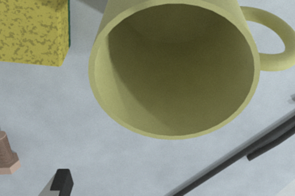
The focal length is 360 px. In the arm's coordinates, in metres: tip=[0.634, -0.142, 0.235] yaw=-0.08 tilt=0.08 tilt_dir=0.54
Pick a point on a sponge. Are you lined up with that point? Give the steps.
Sponge: at (16, 6)
Spot straight below the gripper: (177, 9)
Offset right in the image ≈ -0.107 m
Offset up in the image ≈ 0.017 m
Image right, in the arm's axes = (cos(yaw), sin(yaw)) = (cos(-0.08), sin(-0.08)) = (0.997, -0.080)
Image up, in the arm's axes = (-sin(yaw), cos(yaw)) = (0.080, 0.997)
Move = offset right * image right + offset up * image up = -0.107 * (0.997, -0.080) + 0.017 * (0.080, 0.997) = (-0.105, 0.026) m
Target = tip + move = (0.634, -0.142) + (-0.105, 0.026) = (0.529, -0.116) m
Length of the move = sqrt((-0.105)^2 + 0.026^2) = 0.108 m
Lined up (within 0.02 m)? 0.108 >= 0.02, so no
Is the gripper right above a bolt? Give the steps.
Bolt: at (5, 154)
Spot straight below the gripper: (177, 9)
Offset right in the image ≈ -0.160 m
Offset up in the image ≈ -0.134 m
Image right, in the arm's axes = (cos(yaw), sin(yaw)) = (cos(-0.08), sin(-0.08)) = (0.997, -0.080)
Image up, in the arm's axes = (-sin(yaw), cos(yaw)) = (0.080, 0.997)
Move = offset right * image right + offset up * image up = -0.160 * (0.997, -0.080) + (-0.134) * (0.080, 0.997) = (-0.170, -0.121) m
Target = tip + move = (0.634, -0.142) + (-0.170, -0.121) = (0.464, -0.263) m
Length of the move = sqrt((-0.170)^2 + (-0.121)^2) = 0.209 m
Lined up (within 0.02 m)? 0.209 >= 0.02, so no
